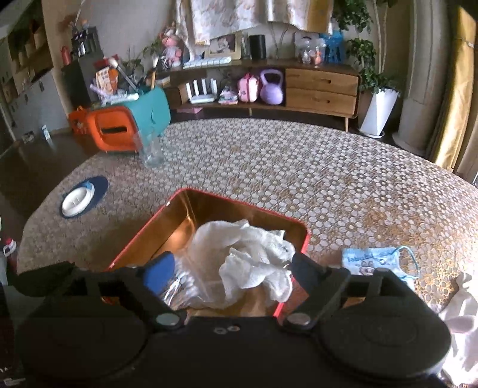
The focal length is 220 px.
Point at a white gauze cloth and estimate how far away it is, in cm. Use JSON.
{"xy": [229, 258], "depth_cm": 20.6}
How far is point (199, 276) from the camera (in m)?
0.233
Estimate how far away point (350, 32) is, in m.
1.060
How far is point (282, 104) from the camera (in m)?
1.454
